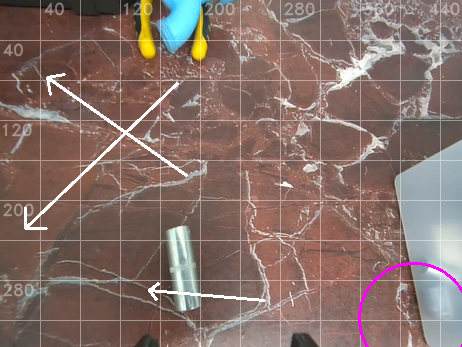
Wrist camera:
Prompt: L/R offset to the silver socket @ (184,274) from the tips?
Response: left 24 millimeters

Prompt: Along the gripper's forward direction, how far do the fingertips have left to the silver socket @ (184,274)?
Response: 56 millimeters

